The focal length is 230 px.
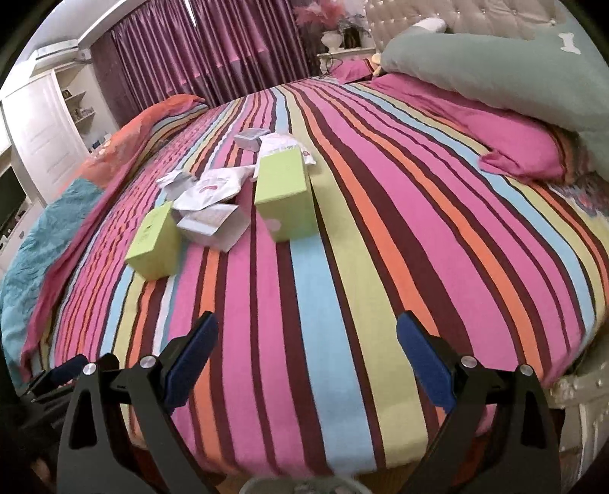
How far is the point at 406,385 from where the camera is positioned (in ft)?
0.405

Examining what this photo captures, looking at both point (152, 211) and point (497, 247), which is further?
point (152, 211)

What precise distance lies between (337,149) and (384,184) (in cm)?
12.6

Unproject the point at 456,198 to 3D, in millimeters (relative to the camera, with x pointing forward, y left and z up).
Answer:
(213, -159, 55)

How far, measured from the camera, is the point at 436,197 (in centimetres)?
22.2

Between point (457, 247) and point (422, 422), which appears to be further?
point (457, 247)

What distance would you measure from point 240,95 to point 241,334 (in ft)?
8.730

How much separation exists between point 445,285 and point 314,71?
262.8cm

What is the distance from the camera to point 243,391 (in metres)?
0.143

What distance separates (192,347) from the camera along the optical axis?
0.079 metres

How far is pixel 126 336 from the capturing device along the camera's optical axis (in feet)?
0.636

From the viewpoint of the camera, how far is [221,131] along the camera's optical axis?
0.623 m

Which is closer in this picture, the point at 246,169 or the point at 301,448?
the point at 301,448

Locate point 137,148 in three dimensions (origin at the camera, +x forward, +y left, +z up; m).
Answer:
(0.617, 0.623, 0.365)

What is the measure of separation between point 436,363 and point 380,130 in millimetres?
396

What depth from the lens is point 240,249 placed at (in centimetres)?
23.9

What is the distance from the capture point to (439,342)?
3.05 inches

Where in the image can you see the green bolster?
(495,72)
